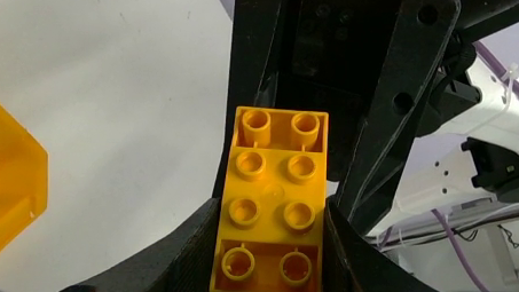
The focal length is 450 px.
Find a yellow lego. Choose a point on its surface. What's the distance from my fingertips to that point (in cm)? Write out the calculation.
Where the fingertips would meet: pixel (270, 208), depth ≈ 14.9 cm
Yellow lego: pixel (268, 255), depth ≈ 12.9 cm
Ahead = object depth − fingertip depth = 12.9 − 14.9 = -2.0 cm
Right of the fingertips ≈ 0.0 cm
Down from the fingertips ≈ 1.1 cm
Straight-line distance = √(ahead² + right² + down²) = √((-2.0)² + 0.0² + 1.1²) = 2.3 cm
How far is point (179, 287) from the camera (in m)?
0.09
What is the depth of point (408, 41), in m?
0.16
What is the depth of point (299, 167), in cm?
14.0
